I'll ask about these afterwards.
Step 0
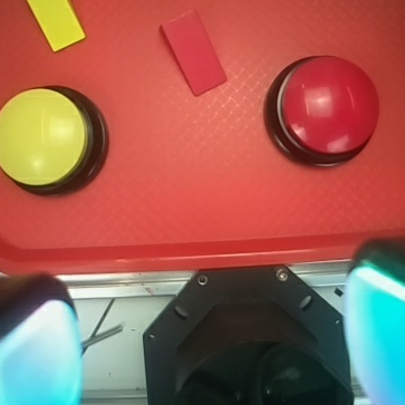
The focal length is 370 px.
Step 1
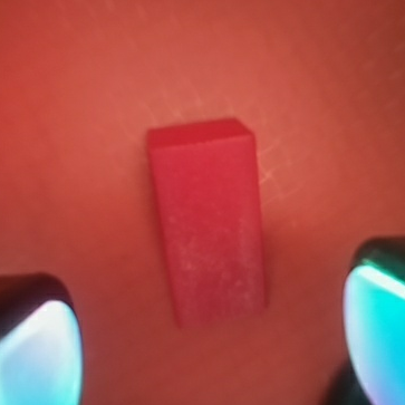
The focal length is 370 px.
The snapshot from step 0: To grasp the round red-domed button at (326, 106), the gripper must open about 3.1 in.
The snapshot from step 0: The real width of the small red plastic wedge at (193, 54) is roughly 1.2 in.
